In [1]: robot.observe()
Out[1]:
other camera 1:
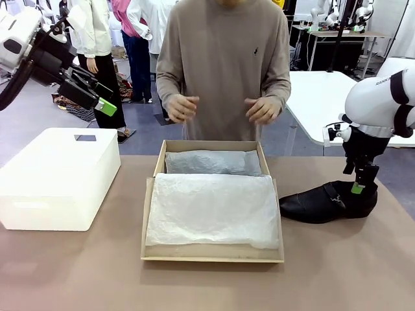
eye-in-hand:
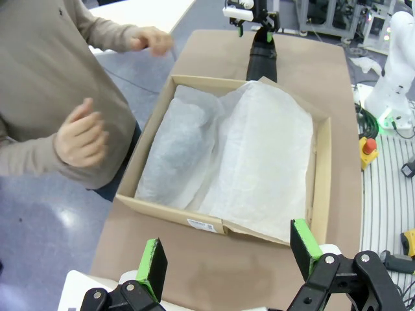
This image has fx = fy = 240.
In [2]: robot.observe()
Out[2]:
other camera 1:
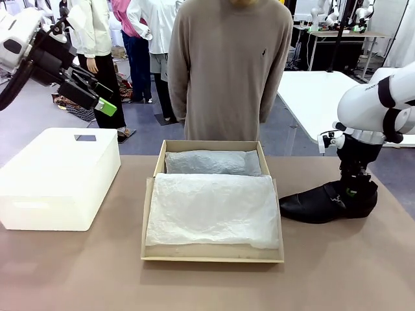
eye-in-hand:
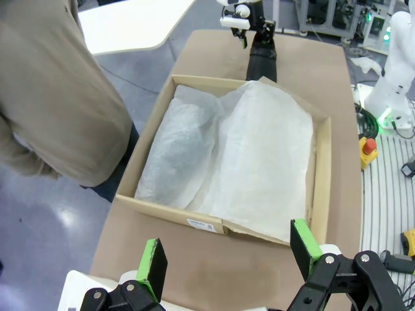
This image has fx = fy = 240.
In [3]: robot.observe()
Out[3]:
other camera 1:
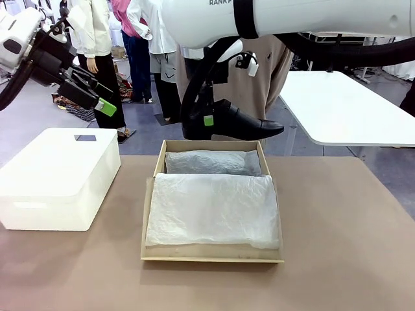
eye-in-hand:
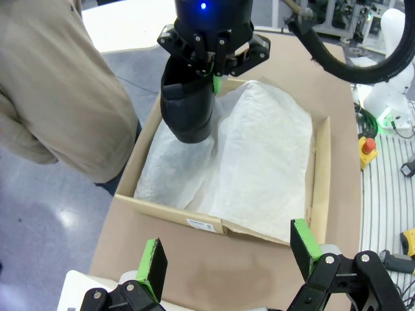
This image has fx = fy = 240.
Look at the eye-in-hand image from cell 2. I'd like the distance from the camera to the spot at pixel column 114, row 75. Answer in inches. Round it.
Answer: 84 inches
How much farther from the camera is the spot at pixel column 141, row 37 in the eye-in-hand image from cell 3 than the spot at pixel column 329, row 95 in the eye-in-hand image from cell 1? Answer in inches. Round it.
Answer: 10 inches
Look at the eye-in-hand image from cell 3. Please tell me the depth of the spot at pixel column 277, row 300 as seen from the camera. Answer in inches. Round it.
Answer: 16 inches
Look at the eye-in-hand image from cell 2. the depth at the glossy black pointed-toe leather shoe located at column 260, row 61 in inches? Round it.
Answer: 25 inches
